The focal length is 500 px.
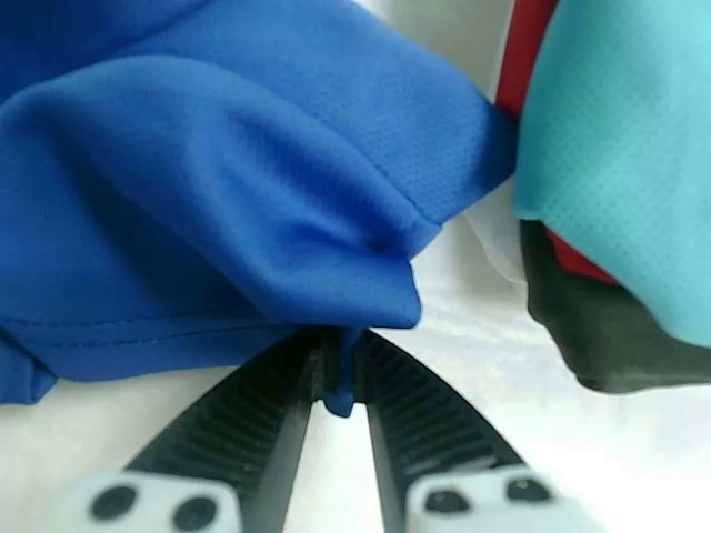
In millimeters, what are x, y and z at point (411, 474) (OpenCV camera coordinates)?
(7, 34, 82)

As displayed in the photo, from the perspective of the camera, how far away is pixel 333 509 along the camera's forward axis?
135mm

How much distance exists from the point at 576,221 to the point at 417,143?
3.5 centimetres

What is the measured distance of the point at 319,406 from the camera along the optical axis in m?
0.135

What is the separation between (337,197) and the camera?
0.338ft

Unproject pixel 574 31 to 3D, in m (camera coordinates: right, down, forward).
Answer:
(0.036, -0.041, 0.087)

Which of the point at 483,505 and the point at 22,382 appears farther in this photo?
the point at 22,382

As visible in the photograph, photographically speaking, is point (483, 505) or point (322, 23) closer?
point (483, 505)

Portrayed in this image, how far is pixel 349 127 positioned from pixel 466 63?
0.062 meters

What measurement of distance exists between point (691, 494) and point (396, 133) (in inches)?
5.29

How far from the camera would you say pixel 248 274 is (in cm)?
9.7

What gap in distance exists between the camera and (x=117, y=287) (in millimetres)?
113

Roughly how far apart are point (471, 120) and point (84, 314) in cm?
9.5

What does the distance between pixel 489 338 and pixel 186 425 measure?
84mm

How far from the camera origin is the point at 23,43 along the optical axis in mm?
115

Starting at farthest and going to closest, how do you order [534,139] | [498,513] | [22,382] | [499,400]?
[499,400], [22,382], [534,139], [498,513]

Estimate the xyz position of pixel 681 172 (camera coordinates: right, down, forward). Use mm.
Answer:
(51, -15, 82)

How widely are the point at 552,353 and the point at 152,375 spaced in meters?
0.109

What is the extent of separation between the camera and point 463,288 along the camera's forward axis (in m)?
0.140

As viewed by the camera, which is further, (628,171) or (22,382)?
(22,382)

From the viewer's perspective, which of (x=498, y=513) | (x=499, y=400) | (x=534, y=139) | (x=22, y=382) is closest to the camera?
(x=498, y=513)

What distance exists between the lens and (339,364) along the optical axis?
0.419 ft

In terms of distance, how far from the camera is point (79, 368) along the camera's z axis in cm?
11.9
